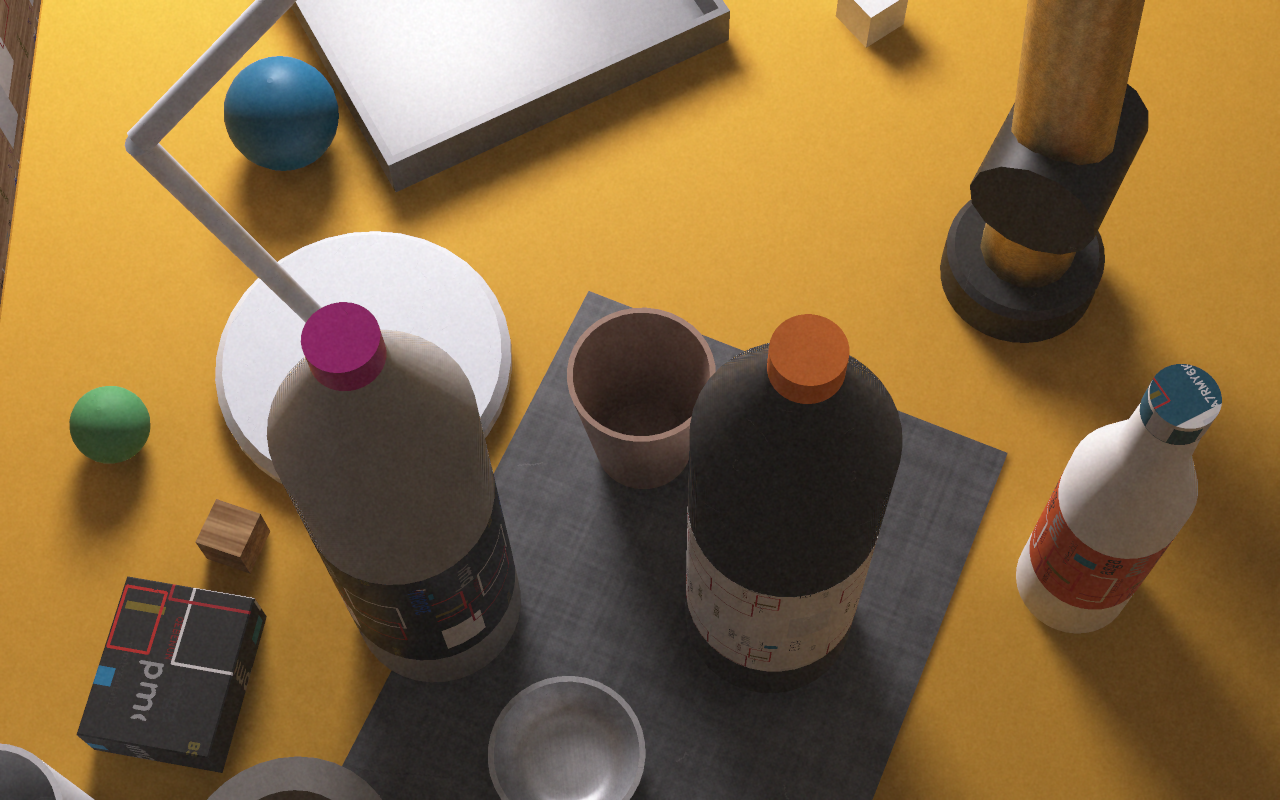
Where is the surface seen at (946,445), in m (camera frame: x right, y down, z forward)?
(0.170, 0.025, 0.981)

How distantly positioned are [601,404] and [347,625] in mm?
181

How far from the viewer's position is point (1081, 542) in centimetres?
83.7

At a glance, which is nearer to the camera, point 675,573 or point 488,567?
point 488,567

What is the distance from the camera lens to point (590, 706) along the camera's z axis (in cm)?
91.2

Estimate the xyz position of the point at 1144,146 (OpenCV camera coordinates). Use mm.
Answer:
(303, -152, 1064)

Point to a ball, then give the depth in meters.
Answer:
(281,113), 1.012 meters

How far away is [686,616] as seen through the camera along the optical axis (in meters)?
0.93

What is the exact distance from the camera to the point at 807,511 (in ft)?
2.31

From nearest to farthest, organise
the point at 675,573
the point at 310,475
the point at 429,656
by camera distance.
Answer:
the point at 310,475 → the point at 429,656 → the point at 675,573

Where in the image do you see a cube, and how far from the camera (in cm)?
(233,536), 93.9 cm

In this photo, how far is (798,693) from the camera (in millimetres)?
923

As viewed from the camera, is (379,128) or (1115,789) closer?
(1115,789)

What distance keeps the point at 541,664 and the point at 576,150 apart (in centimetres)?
32.1

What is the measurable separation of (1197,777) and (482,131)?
537 mm

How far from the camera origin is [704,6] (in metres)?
1.10

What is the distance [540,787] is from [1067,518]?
0.972ft

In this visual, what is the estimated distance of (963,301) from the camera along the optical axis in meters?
1.00

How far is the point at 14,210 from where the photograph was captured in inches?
41.68
